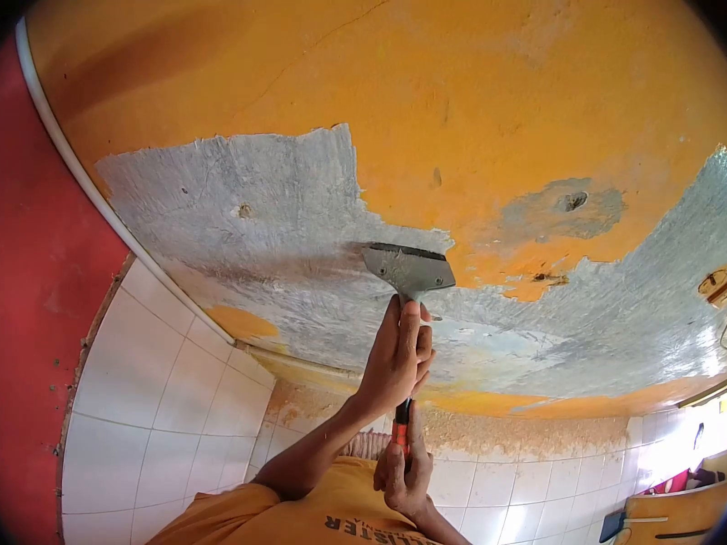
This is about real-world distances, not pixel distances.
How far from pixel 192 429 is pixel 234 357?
0.36 metres

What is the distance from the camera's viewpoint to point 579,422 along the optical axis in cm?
131.0

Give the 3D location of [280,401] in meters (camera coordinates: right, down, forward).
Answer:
(-0.488, 0.752, 1.465)

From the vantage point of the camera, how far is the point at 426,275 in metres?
0.29

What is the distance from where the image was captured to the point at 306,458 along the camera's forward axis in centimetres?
29.8

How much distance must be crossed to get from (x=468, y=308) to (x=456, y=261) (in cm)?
12.1

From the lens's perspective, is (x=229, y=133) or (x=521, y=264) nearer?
(x=229, y=133)

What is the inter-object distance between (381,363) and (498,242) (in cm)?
17.3

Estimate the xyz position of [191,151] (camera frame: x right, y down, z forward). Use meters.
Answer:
(-0.182, -0.131, 0.236)

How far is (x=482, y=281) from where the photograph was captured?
12.64 inches

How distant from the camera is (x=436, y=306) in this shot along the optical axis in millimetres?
399

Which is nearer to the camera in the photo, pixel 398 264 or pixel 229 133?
pixel 229 133

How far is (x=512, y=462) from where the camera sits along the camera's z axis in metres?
1.22

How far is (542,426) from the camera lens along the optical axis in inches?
52.03

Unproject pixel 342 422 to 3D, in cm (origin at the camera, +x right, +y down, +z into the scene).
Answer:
(-2.3, 16.9, 28.5)

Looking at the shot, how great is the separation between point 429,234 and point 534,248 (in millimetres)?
113

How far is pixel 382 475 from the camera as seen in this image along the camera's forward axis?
11.61 inches

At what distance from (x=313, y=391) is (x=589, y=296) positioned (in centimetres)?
150.1

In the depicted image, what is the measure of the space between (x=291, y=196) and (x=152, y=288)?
497 mm

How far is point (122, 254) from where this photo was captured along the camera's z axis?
0.42m

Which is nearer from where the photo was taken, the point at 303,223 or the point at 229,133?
the point at 229,133
